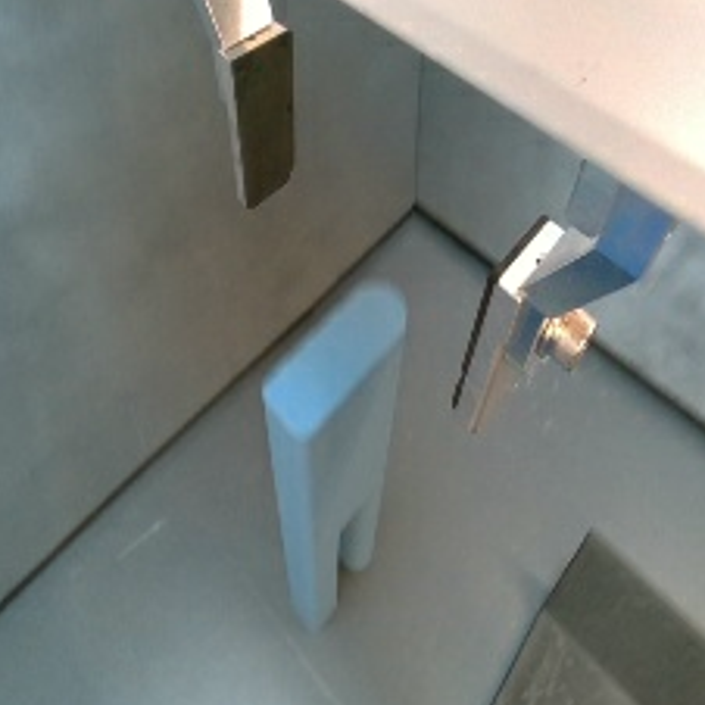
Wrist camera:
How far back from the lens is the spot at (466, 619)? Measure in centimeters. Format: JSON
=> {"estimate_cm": 26.2}
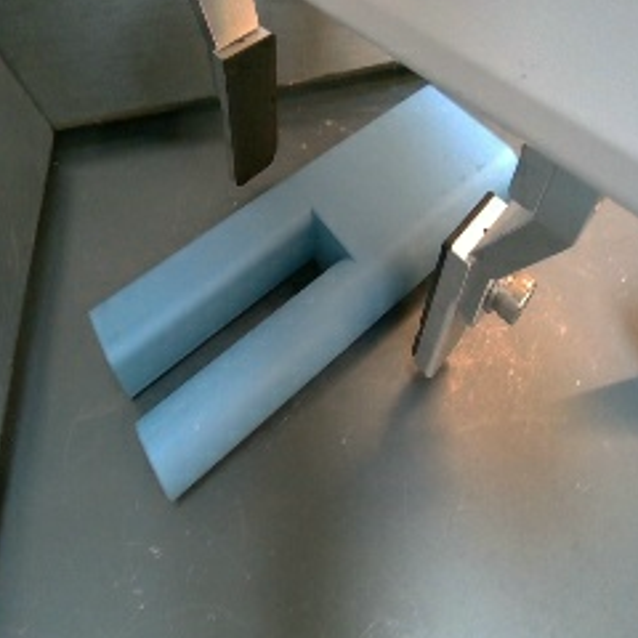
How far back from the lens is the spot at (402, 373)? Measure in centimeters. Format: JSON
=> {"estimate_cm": 14.0}
